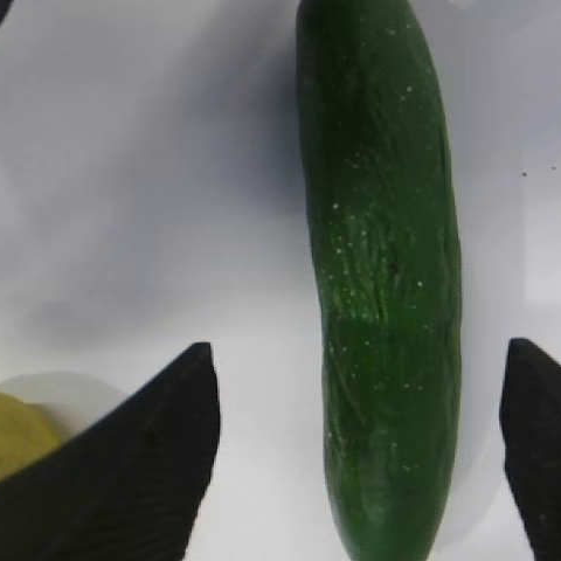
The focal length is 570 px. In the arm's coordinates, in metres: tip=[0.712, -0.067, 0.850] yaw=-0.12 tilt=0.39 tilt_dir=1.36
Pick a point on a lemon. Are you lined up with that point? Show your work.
Lemon: at (15, 436)
Where the gripper would land: (350, 347)
Gap right in the picture ≈ -0.098 m
Gap up in the picture ≈ -0.028 m
Picture right, in the arm's axes = (cos(yaw), sin(yaw)) = (cos(-0.12), sin(-0.12)) = (0.993, -0.120)
Picture up, in the arm's axes = (-sin(yaw), cos(yaw)) = (0.120, 0.993)
Move = gap right × picture right + gap up × picture up = -0.098 × (0.993, -0.120) + (-0.028) × (0.120, 0.993) = (-0.101, -0.016) m
Goal = tip + move = (0.712, -0.067) + (-0.101, -0.016) = (0.611, -0.083) m
Length of the move = √((-0.101)² + (-0.016)²) = 0.102 m
Lined up (within 0.02 m)? 0.102 ≥ 0.02, so no
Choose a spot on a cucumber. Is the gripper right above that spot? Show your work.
Cucumber: at (382, 269)
Where the gripper would land: (350, 347)
Gap right in the picture ≈ 0.009 m
Gap up in the picture ≈ 0.021 m
Picture right, in the arm's axes = (cos(yaw), sin(yaw)) = (cos(-0.12), sin(-0.12)) = (0.993, -0.120)
Picture up, in the arm's axes = (-sin(yaw), cos(yaw)) = (0.120, 0.993)
Move = gap right × picture right + gap up × picture up = 0.009 × (0.993, -0.120) + 0.021 × (0.120, 0.993) = (0.011, 0.020) m
Goal = tip + move = (0.712, -0.067) + (0.011, 0.020) = (0.723, -0.047) m
Length of the move = √(0.011² + 0.020²) = 0.023 m
Lined up (within 0.02 m)? 0.023 ≥ 0.02, so no
